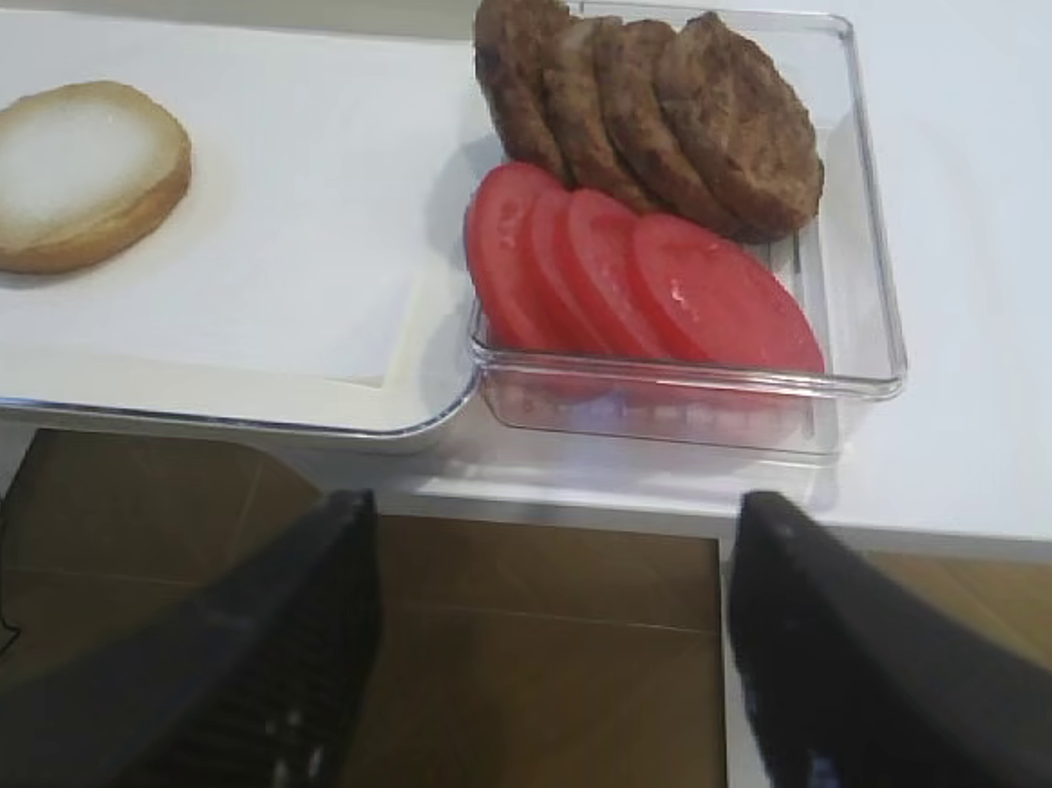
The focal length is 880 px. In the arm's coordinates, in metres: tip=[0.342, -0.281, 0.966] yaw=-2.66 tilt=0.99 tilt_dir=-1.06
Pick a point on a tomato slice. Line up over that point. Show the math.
Tomato slice: at (713, 300)
Going straight down, the gripper lands at: (576, 776)
Offset right in the picture ≈ 0.049 m
Offset up in the picture ≈ 0.141 m
Picture right, in the arm's axes = (cos(yaw), sin(yaw)) = (cos(-2.66), sin(-2.66)) = (-0.886, -0.463)
Picture up, in the arm's axes = (-sin(yaw), cos(yaw)) = (0.463, -0.886)
Move = offset right × picture right + offset up × picture up = 0.049 × (-0.886, -0.463) + 0.141 × (0.463, -0.886) = (0.022, -0.148) m
Goal = tip + move = (0.342, -0.281) + (0.022, -0.148) = (0.364, -0.429) m
Distance to move = √(0.022² + (-0.148)²) = 0.150 m
Lined up before moving (within 0.02 m)? 0.150 ≥ 0.02, so no
